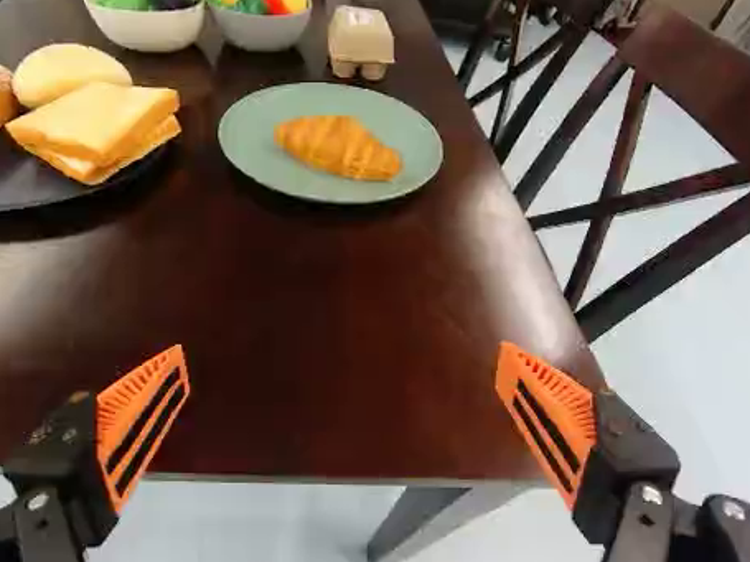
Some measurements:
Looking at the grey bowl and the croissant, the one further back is the grey bowl.
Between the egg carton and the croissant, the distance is 0.254 metres.
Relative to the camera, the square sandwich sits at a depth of 0.351 metres.
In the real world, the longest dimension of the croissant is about 0.138 metres.
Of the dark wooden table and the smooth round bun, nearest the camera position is the dark wooden table.
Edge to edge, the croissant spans 0.065 metres.
